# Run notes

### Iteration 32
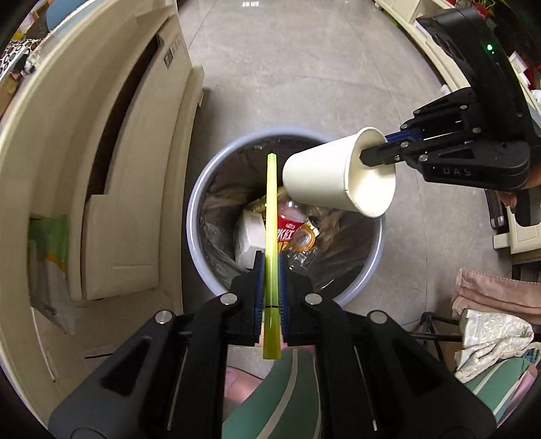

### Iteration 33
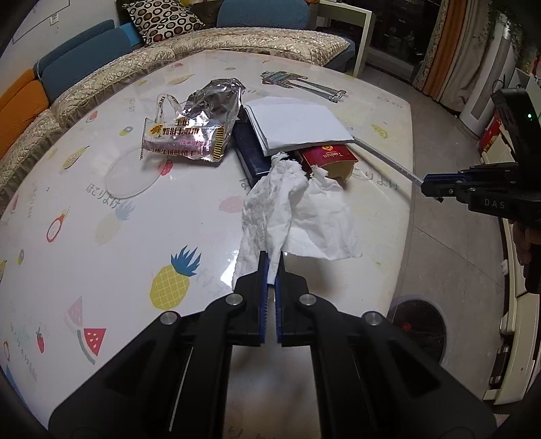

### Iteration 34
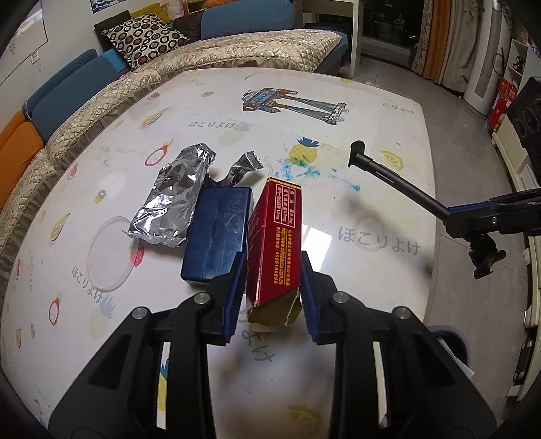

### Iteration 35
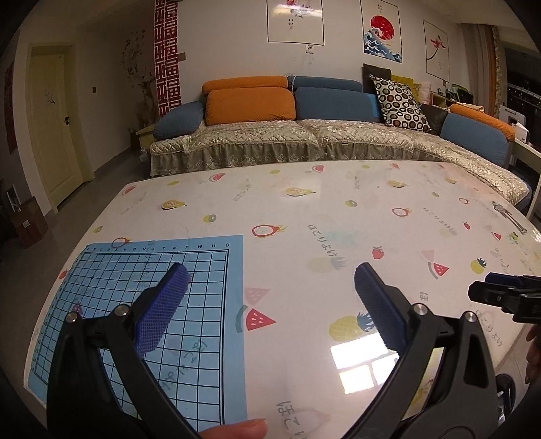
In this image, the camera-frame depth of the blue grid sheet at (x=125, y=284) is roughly 24.7 cm.
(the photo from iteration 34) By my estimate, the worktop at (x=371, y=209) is 19.0 cm from the camera.
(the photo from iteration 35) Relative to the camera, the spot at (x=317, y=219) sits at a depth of 37.8 cm.
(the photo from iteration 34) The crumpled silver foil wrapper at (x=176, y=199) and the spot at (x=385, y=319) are 19.5 cm apart.
